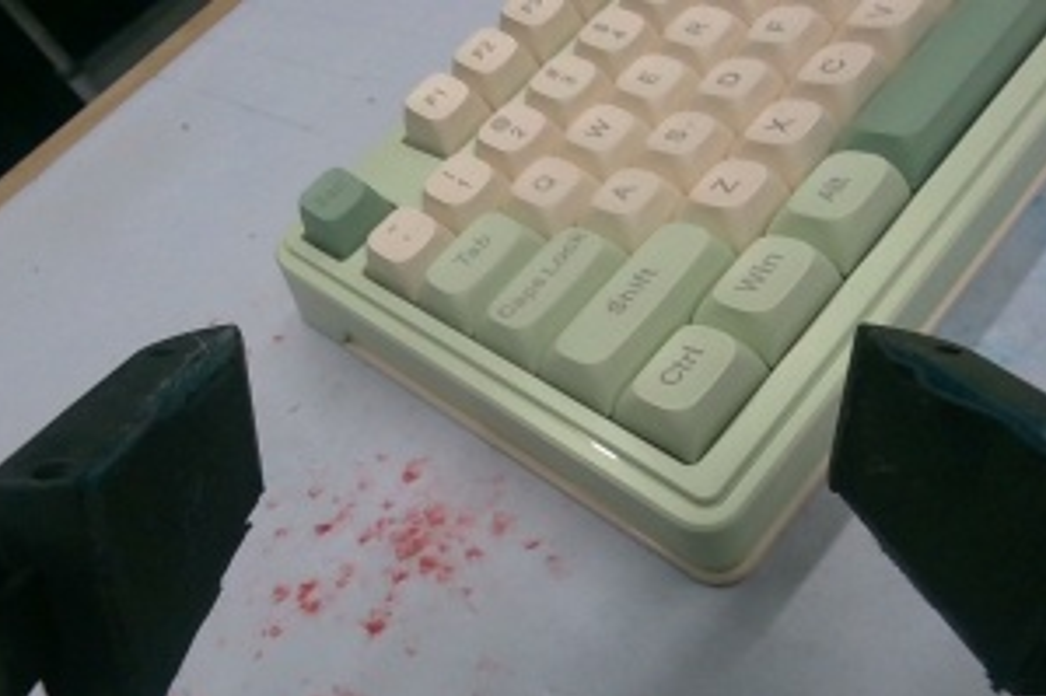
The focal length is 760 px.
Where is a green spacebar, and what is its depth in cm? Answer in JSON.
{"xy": [911, 124], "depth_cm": 14.3}
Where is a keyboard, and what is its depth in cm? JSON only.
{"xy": [680, 183], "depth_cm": 15.8}
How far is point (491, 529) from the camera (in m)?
0.161
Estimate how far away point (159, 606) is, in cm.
7.8
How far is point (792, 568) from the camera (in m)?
0.134
